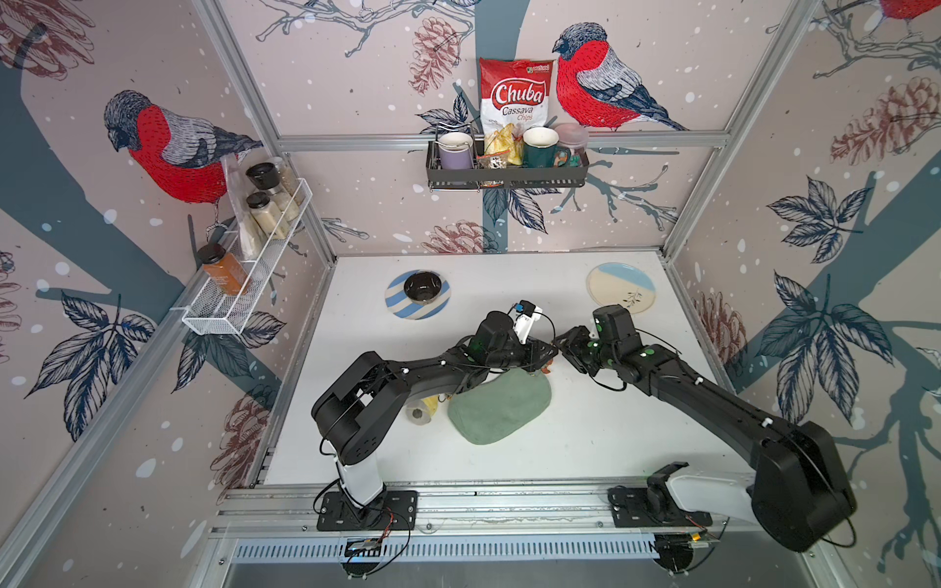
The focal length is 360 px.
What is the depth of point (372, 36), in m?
0.795
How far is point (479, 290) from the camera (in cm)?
112.8
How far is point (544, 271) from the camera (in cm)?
119.5
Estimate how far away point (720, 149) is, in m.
0.965
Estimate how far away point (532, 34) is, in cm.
79.7
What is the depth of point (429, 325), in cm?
105.9
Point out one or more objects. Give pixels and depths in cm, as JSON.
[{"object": "pink lidded jar", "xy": [573, 137], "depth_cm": 85.9}, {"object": "yellow snack packet", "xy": [506, 139], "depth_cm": 84.8}, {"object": "red Chuba chips bag", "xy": [512, 91], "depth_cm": 79.1}, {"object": "clear plastic bag", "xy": [236, 162], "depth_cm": 83.5}, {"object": "dark ceramic bowl", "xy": [422, 286], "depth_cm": 109.2}, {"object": "green mug", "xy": [541, 146], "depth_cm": 80.7}]
